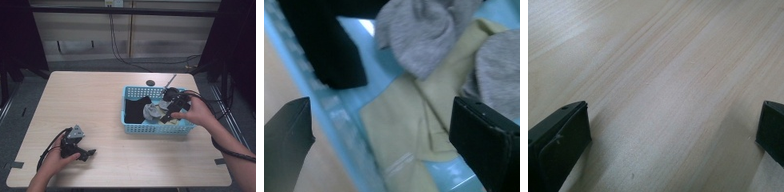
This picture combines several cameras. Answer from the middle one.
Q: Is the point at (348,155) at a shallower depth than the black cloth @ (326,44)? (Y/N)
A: Y.
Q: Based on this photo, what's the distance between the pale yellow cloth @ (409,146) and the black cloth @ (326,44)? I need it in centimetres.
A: 11.9 centimetres.
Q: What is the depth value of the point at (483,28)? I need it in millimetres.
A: 207 millimetres.
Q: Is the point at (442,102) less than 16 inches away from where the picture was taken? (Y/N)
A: Y.
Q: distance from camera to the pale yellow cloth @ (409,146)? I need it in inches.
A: 8.0 inches.
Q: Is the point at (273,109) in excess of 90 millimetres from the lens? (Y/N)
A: Y.
